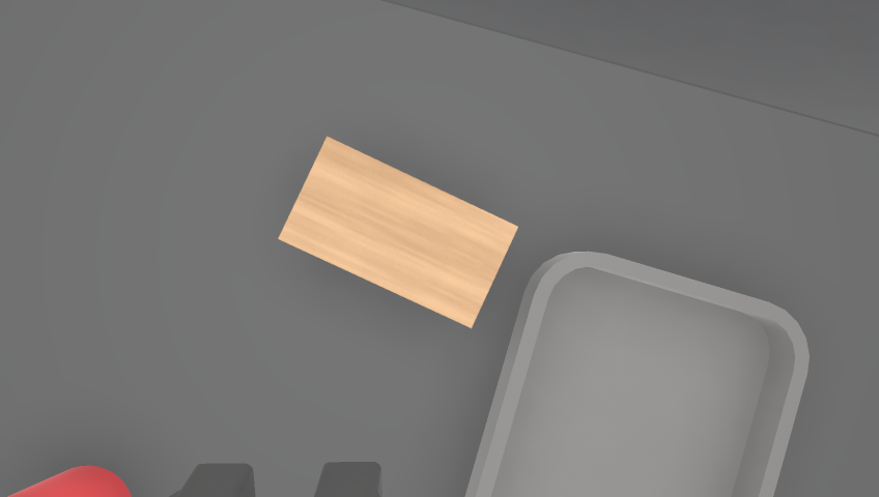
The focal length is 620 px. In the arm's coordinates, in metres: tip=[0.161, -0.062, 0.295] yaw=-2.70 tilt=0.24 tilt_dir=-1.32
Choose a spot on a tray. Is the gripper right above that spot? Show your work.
Tray: pixel (640, 387)
Going straight down, the gripper lands at: (363, 339)
Gap right in the image ≈ 0.146 m
Gap up in the image ≈ -0.027 m
Image right, in the arm's axes = (cos(yaw), sin(yaw)) = (cos(-2.70), sin(-2.70)) = (-0.904, -0.427)
Image up, in the arm's axes = (-sin(yaw), cos(yaw)) = (0.427, -0.904)
Move = gap right · image right + gap up · image up = 0.146 · (-0.904, -0.427) + (-0.027) · (0.427, -0.904) = (-0.144, -0.038) m
Target = tip + move = (0.161, -0.062) + (-0.144, -0.038) = (0.017, -0.100) m
Distance to move = √((-0.144)² + (-0.038)²) = 0.149 m
Lined up (within 0.02 m)? 0.149 ≥ 0.02, so no
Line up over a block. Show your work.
Block: pixel (398, 232)
Going straight down, the gripper lands at: (363, 339)
Gap right in the image ≈ 0.019 m
Gap up in the image ≈ 0.053 m
Image right, in the arm's axes = (cos(yaw), sin(yaw)) = (cos(-2.70), sin(-2.70)) = (-0.904, -0.427)
Image up, in the arm's axes = (-sin(yaw), cos(yaw)) = (0.427, -0.904)
Move = gap right · image right + gap up · image up = 0.019 · (-0.904, -0.427) + 0.053 · (0.427, -0.904) = (0.005, -0.056) m
Target = tip + move = (0.161, -0.062) + (0.005, -0.056) = (0.166, -0.118) m
Distance to move = √(0.005² + (-0.056)²) = 0.056 m
Already lined up (within 0.02 m)? 0.056 ≥ 0.02, so no
